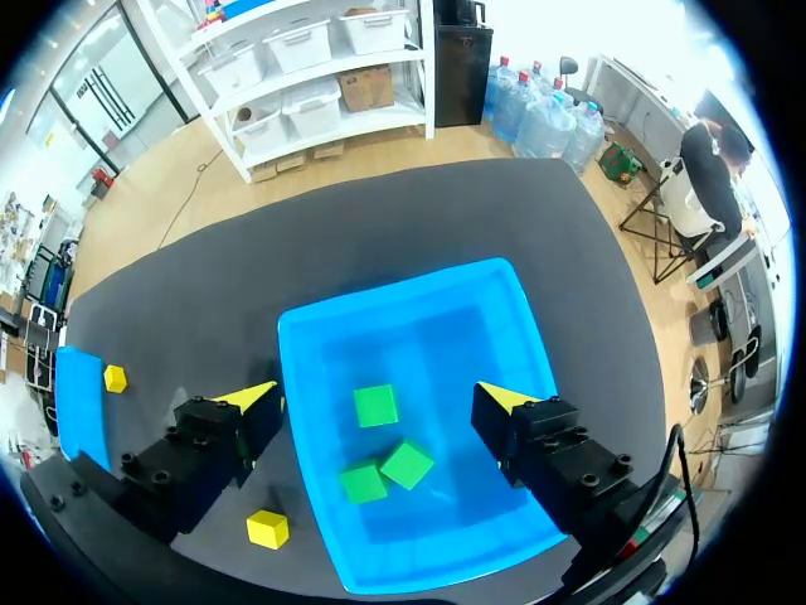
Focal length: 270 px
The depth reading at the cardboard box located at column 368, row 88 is 43.7 in.
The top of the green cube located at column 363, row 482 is 1.4 in above the work surface.
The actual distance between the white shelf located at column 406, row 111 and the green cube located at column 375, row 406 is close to 59.8 in.
